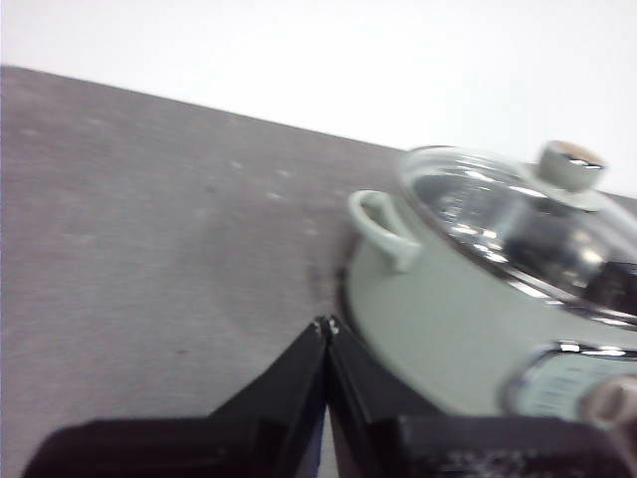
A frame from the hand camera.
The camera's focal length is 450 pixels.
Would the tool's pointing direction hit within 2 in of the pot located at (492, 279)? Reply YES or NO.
NO
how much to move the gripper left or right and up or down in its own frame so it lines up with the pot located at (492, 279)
right: 4.0 in / down: 1.9 in
